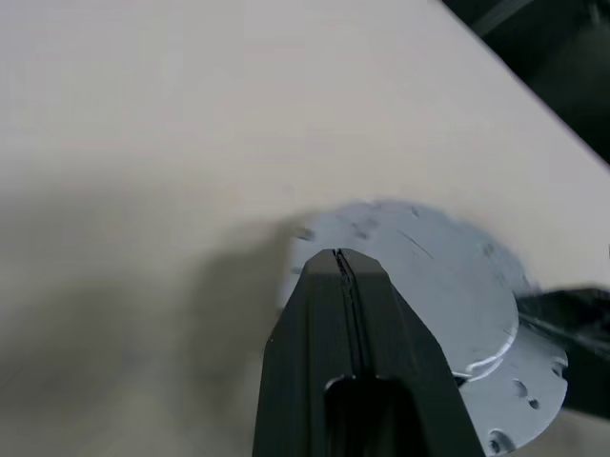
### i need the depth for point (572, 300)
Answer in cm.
~12.6 cm

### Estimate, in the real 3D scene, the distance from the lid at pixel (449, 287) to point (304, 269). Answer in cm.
~5.4 cm

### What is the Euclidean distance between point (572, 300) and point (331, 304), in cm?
~10.6 cm

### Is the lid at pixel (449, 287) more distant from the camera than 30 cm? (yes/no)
no

